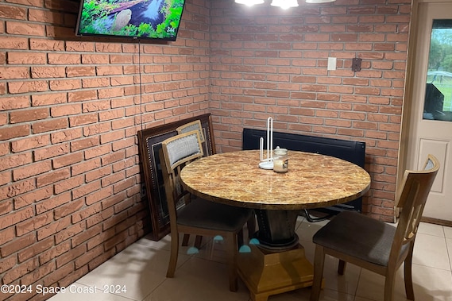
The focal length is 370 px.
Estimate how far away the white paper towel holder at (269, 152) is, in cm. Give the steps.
Edge pixels: (268, 117), (268, 169)
True size ≈ 34.2 cm
Size in the image = 169 - 117 = 52 px
Distance = focal length · true size / size in the image = 370 · 34.2 / 52 = 243.3 cm
